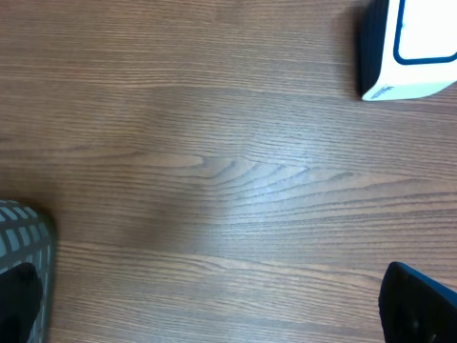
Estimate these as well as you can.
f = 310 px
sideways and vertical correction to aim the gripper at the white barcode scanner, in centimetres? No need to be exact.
23 centimetres right, then 6 centimetres up
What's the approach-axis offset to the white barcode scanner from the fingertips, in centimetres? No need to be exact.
about 27 centimetres
